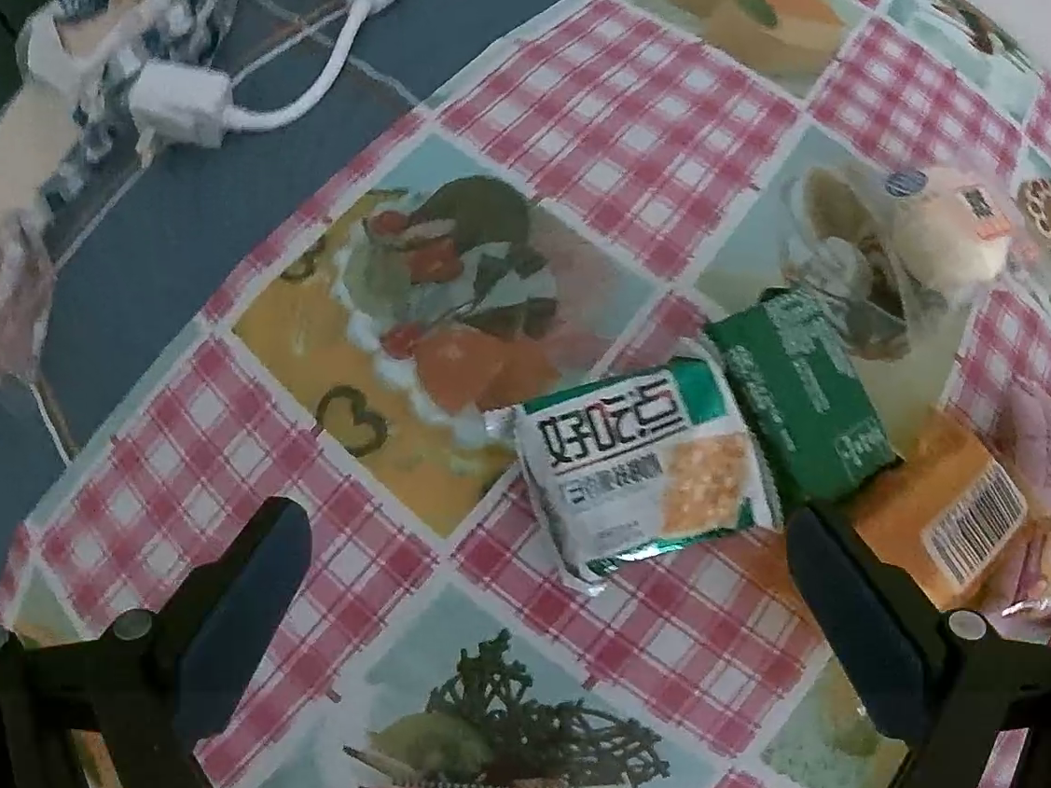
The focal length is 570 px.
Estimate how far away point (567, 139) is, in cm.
22.9
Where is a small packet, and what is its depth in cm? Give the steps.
Position in the image: (643, 463)
Opposite edges: (534, 507), (747, 427)
Size in the image = √((747 − 534)² + (507 − 427)²) = 228 px
Physical size ≈ 6.7 cm
Depth = focal length × physical size ÷ size in the image = 570 × 6.7 ÷ 228 = 16.8 cm
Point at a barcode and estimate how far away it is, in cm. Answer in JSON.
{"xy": [964, 539], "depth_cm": 13.3}
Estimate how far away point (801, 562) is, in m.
0.094
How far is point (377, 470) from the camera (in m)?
0.180
